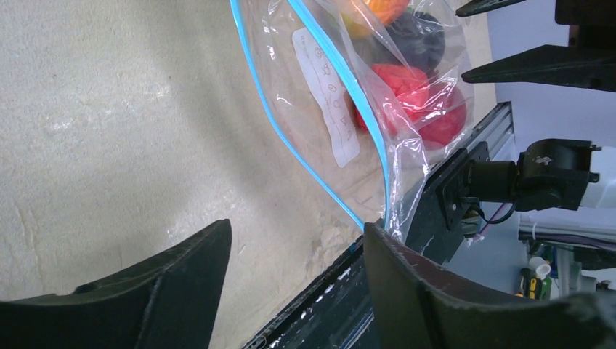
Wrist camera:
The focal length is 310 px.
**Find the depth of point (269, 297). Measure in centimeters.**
23.9 cm

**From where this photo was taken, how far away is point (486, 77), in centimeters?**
23.6 cm

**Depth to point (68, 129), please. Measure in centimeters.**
15.1 cm

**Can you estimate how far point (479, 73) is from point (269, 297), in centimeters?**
23.6 cm

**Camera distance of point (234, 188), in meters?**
0.217 m

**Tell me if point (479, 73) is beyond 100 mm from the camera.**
yes

